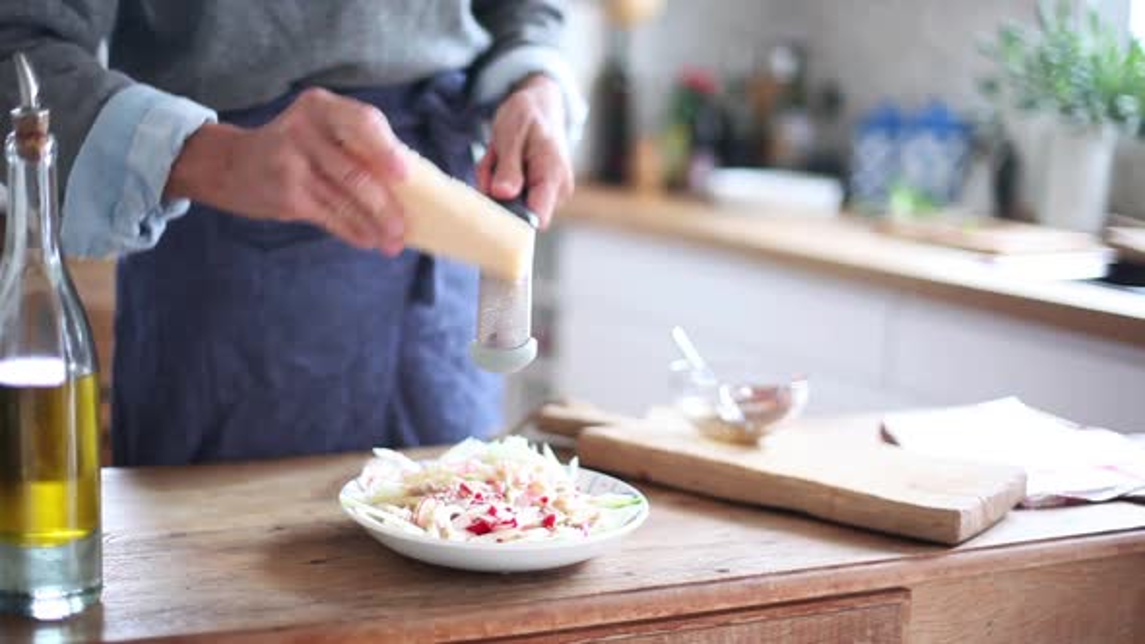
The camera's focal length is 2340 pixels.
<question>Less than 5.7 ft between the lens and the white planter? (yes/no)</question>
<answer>no</answer>
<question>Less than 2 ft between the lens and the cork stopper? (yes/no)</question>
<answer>no</answer>
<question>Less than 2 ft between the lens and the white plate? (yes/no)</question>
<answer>no</answer>
